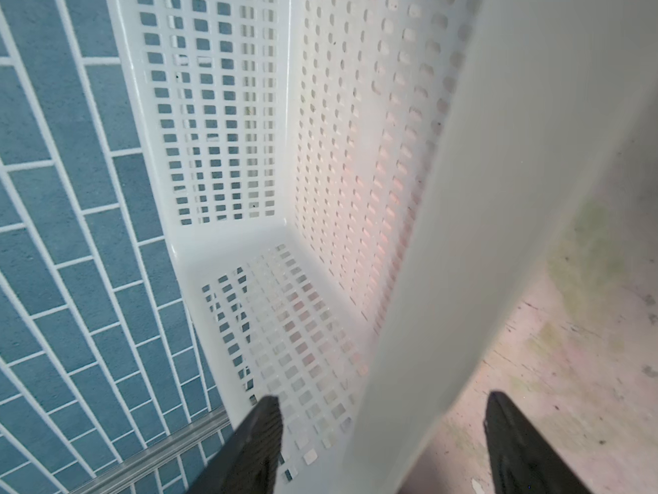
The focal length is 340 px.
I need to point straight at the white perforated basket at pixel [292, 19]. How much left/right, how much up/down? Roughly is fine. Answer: left by 0.06 meters / up by 0.10 meters
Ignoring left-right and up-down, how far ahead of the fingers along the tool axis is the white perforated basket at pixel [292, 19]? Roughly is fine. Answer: approx. 0.21 meters
